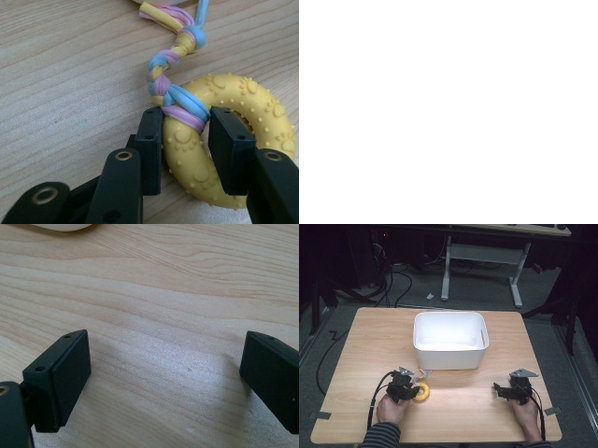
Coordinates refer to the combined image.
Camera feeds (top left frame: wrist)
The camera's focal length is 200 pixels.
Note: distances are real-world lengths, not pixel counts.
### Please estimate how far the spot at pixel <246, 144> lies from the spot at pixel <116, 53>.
9.3 cm

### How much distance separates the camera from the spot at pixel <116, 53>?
12.6 cm

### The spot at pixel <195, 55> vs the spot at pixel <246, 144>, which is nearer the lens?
The spot at pixel <246, 144>

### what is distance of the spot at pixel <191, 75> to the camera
12.4 cm

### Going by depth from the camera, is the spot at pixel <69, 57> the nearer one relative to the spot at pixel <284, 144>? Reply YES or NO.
NO

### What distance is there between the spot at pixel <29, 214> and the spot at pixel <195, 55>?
11.5 cm

